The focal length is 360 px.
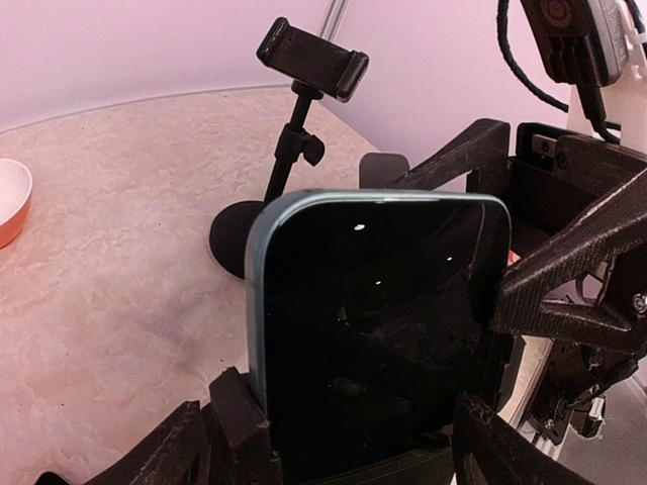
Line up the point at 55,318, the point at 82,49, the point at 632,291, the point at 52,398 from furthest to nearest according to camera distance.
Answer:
the point at 82,49, the point at 55,318, the point at 52,398, the point at 632,291

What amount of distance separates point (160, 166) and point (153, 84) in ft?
0.778

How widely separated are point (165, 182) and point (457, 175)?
14.60 inches

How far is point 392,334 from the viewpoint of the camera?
76 mm

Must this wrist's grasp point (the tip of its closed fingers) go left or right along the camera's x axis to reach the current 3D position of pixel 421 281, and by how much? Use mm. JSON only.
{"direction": "right", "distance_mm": 20}

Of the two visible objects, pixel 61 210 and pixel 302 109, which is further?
pixel 61 210

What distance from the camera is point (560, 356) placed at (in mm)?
406

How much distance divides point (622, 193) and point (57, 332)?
37.3 centimetres

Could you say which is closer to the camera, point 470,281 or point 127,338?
point 470,281

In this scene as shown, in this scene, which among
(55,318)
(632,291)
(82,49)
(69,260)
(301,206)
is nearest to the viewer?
(301,206)

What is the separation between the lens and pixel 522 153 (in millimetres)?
160

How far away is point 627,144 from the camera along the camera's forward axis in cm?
11.2

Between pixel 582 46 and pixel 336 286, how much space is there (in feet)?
0.403

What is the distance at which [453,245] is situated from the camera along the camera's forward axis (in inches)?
3.03

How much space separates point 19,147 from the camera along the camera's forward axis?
360 mm

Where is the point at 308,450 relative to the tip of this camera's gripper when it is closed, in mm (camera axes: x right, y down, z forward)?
(-5, -3, -22)

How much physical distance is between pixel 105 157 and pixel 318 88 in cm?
33.6

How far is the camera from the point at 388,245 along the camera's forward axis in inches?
2.77

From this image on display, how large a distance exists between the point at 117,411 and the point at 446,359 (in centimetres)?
26.0

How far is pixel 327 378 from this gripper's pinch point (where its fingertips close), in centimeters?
3.2

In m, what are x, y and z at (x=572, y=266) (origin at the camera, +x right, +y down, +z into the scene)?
(0.065, 0.006, 0.078)

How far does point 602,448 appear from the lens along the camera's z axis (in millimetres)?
334

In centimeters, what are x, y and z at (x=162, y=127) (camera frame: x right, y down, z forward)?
(-24.8, -17.6, 48.8)

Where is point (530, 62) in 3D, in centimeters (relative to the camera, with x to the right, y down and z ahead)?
(34.0, -30.0, 47.1)

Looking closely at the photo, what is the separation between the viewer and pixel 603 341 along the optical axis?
90mm

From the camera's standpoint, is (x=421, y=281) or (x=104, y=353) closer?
(x=421, y=281)

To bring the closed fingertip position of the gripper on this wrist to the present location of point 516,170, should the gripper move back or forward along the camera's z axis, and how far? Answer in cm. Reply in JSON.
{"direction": "forward", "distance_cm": 6.7}
